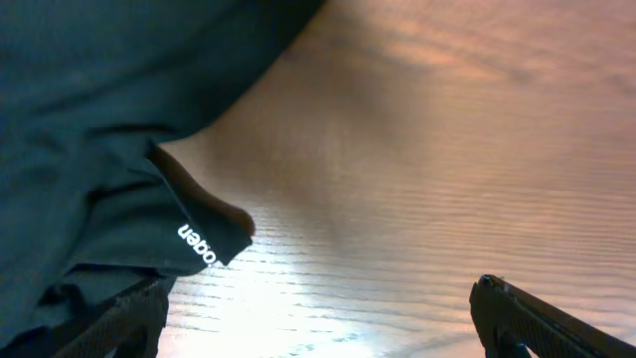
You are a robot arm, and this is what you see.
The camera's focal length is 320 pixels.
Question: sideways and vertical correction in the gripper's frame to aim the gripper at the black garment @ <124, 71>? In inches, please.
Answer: Left 4.5in, up 1.8in.

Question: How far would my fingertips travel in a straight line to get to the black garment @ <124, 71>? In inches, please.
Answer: 6.9in.

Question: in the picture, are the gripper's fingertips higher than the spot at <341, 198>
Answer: No.

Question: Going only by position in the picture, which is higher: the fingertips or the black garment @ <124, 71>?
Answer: The black garment @ <124, 71>.

